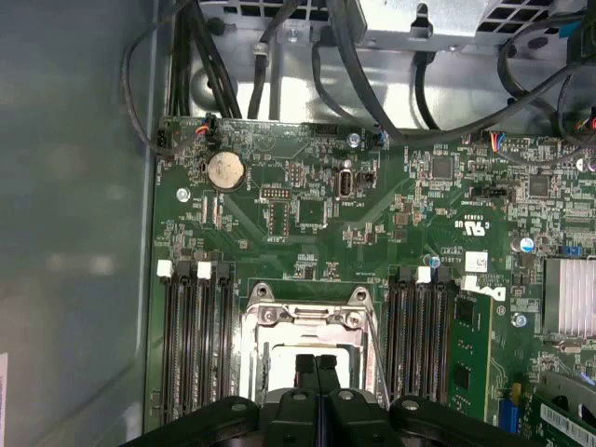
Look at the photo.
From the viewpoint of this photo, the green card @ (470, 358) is 187 millimetres away.
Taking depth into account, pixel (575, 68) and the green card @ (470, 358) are 159 millimetres apart.
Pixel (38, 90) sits 104 millimetres from the camera.
